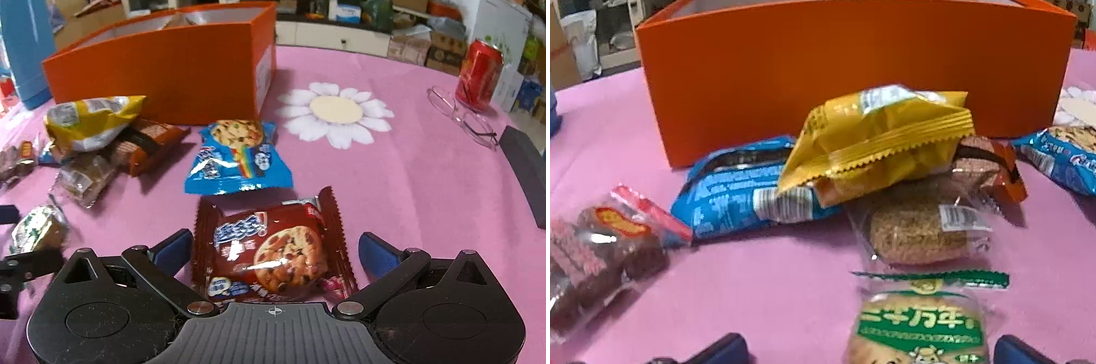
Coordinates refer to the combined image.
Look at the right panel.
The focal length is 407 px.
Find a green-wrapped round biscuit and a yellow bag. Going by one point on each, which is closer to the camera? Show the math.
Green-wrapped round biscuit: at (919, 359), depth ≈ 13.7 cm
Yellow bag: at (881, 136), depth ≈ 16.0 cm
Comparison: 13.7 < 16.0
Closer: green-wrapped round biscuit
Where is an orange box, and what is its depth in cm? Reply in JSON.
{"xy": [859, 60], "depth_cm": 22.4}
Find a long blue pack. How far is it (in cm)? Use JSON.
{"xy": [739, 195], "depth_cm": 19.5}
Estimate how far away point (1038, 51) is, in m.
0.237
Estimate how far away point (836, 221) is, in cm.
21.4
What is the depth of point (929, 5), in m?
0.206
